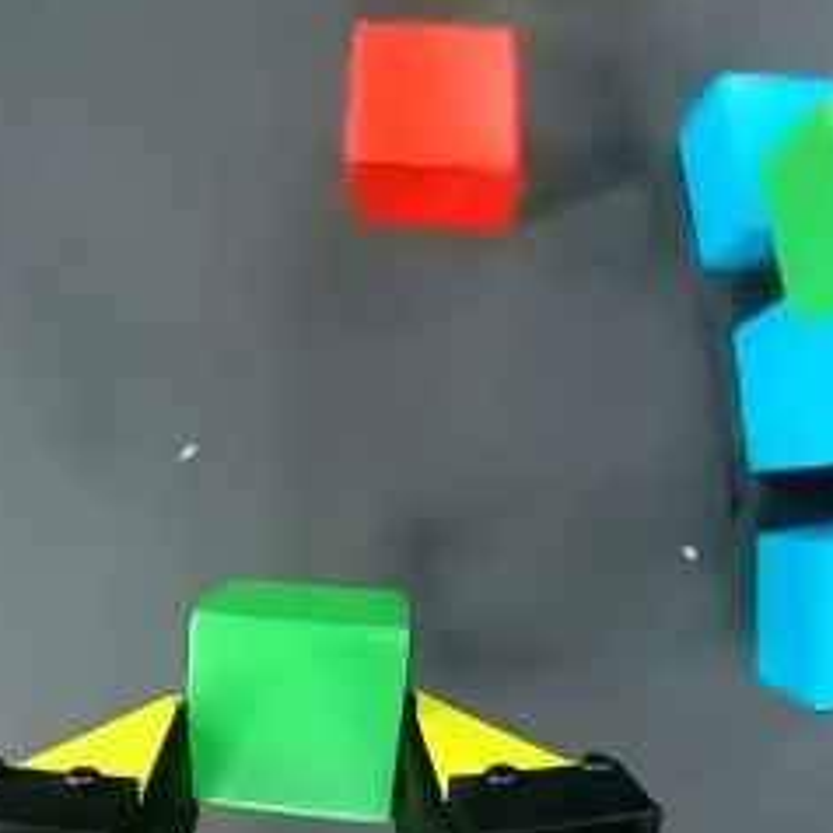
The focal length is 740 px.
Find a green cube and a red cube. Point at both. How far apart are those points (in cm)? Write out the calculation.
Green cube: pixel (292, 663), depth ≈ 9.8 cm
Red cube: pixel (432, 127), depth ≈ 11.8 cm
Offset across the image ≈ 8.7 cm
Depth offset = 11.8 - 9.8 = 2.0 cm
Straight-line distance = √(offset across the image² + depth offset²) = √(8.7² + 2.0²) = 8.9 cm
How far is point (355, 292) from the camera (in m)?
0.147
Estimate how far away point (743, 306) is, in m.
0.135
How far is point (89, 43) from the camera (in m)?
0.162
